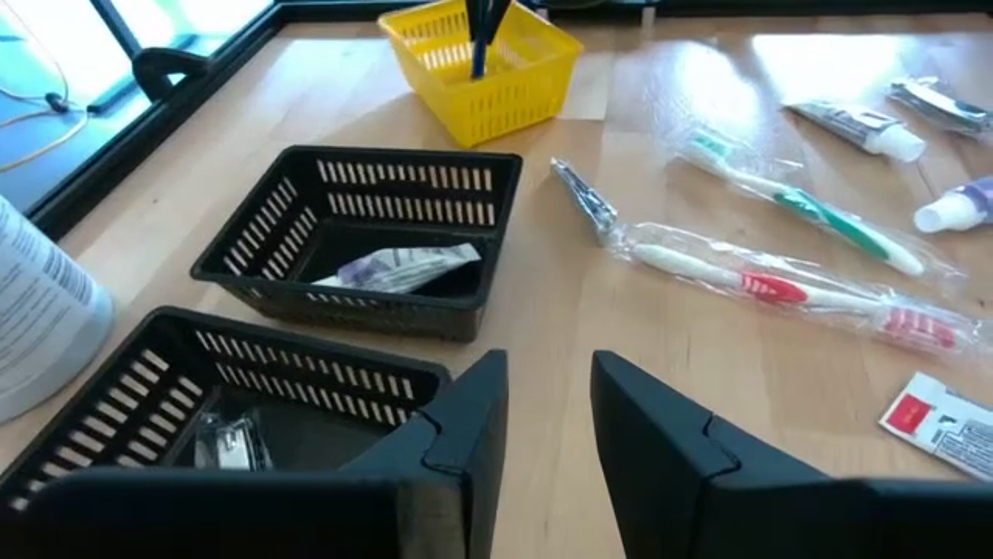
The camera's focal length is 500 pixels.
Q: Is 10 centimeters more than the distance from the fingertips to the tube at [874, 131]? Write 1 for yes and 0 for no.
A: 0
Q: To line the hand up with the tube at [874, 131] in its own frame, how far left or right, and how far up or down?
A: 23.8 centimeters to the right, 3.9 centimeters up
